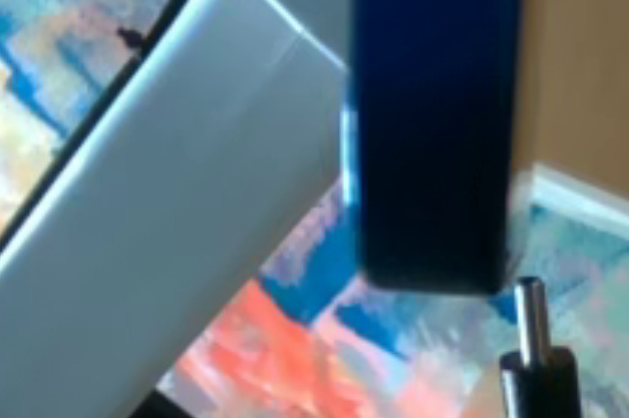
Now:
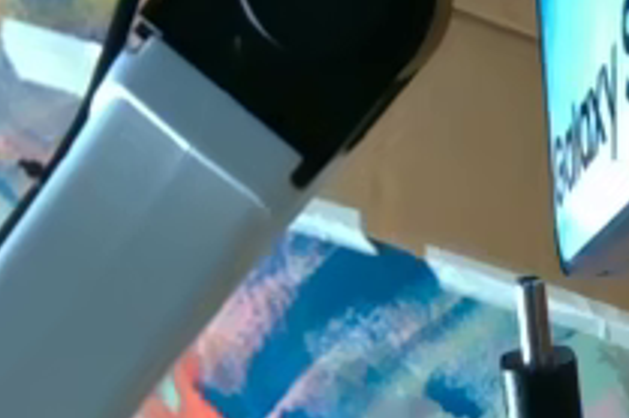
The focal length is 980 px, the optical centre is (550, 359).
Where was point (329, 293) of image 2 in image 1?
hidden
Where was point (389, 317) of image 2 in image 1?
hidden
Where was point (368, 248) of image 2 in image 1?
hidden
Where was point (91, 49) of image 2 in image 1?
out of view
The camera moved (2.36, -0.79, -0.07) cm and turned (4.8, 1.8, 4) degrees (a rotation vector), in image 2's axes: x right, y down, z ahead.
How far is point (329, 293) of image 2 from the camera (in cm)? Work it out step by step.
Match in image 1: hidden, so can't triangulate
Depth ~ 90.5 cm
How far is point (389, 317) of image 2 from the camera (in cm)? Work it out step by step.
Match in image 1: hidden, so can't triangulate
Depth ~ 91.0 cm
